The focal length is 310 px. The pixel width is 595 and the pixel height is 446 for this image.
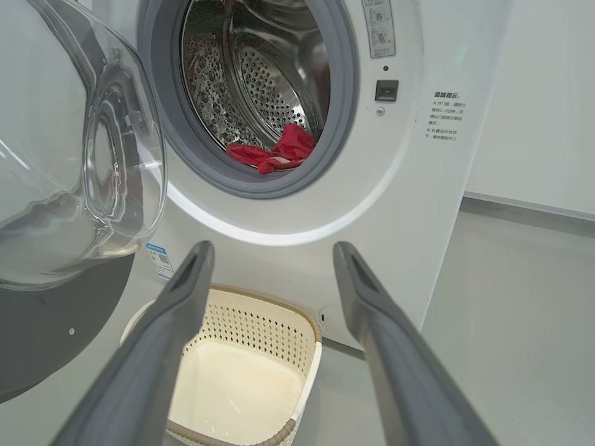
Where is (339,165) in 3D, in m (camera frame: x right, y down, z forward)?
(0.050, -0.071, 0.384)

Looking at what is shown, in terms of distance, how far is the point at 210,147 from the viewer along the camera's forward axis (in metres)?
0.511

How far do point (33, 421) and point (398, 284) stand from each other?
626mm

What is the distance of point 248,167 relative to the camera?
0.520m

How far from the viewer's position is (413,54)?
291 millimetres

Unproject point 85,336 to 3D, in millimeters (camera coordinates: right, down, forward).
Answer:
(-218, 117, 287)

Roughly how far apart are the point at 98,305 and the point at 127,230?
0.397ft

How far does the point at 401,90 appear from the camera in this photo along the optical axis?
0.313 metres

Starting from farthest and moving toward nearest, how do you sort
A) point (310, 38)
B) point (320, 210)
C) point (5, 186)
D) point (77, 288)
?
point (310, 38)
point (320, 210)
point (77, 288)
point (5, 186)

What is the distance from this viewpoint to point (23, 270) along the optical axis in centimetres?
20.1

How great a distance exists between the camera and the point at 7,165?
0.165 m

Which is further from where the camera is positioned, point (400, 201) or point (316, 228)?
point (316, 228)

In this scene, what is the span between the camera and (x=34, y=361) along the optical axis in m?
0.220

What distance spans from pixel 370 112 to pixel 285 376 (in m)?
0.437

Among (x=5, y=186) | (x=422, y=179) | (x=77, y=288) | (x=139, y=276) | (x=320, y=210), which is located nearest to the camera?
(x=5, y=186)

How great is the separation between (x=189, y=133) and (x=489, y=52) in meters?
0.396

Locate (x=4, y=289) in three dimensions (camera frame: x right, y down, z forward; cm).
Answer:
(-22.1, 5.1, 20.0)

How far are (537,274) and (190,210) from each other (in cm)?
77.7

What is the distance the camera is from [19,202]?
17.6 centimetres

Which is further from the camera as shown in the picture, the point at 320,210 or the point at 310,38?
the point at 310,38

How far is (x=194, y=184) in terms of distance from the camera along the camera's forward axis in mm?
497

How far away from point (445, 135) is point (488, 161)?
635mm

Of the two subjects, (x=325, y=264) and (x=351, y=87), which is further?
(x=325, y=264)
